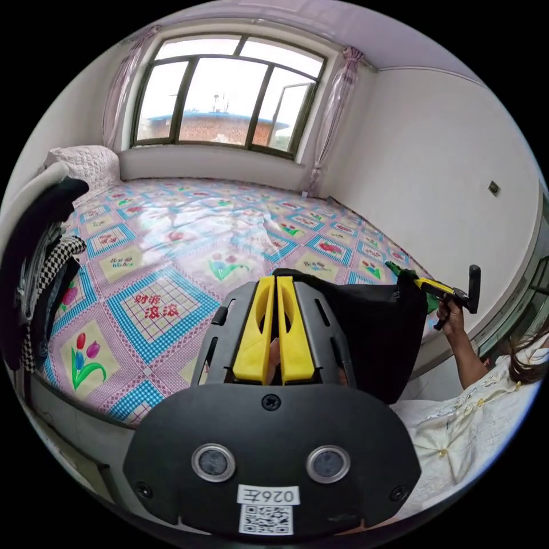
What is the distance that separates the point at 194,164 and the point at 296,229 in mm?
1606

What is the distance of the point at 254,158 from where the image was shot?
5.390 feet

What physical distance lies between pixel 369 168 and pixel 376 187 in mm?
286

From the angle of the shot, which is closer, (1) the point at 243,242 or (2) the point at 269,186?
(1) the point at 243,242

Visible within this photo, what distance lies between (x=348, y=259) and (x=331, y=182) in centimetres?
179.2

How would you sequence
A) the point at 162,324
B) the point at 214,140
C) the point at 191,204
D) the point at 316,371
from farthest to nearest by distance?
1. the point at 214,140
2. the point at 191,204
3. the point at 162,324
4. the point at 316,371

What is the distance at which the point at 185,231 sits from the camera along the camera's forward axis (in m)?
0.69

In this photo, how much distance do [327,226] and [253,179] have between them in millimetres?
1277

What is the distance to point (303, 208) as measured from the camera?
147.4 cm

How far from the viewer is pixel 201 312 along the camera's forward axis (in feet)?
1.36

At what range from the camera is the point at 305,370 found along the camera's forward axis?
0.207 feet

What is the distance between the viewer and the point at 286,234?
3.018 feet

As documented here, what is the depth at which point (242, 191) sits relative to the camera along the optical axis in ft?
4.75

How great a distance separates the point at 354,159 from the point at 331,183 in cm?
49.8

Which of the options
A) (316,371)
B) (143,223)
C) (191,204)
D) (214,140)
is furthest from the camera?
(214,140)

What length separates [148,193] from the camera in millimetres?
1008

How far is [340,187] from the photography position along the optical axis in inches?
79.37

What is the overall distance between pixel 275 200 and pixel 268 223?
629 mm

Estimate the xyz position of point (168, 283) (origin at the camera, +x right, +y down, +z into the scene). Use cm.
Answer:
(-34.5, 1.4, 45.0)

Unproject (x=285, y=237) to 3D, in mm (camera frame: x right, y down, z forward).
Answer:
(52, -235, 883)

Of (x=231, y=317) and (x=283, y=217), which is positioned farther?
(x=283, y=217)

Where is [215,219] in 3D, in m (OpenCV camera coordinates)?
(-0.354, -0.348, 0.857)

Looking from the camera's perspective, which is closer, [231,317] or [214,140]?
[231,317]
